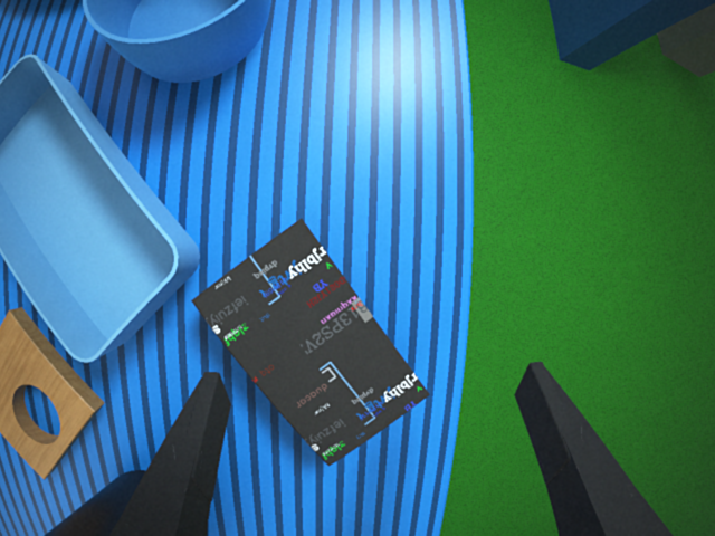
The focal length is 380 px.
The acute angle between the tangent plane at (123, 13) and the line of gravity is 8°.
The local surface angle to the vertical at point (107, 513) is 9°.
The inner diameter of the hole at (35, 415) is 3.5 cm.
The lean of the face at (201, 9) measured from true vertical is 90°.
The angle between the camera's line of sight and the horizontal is 81°.
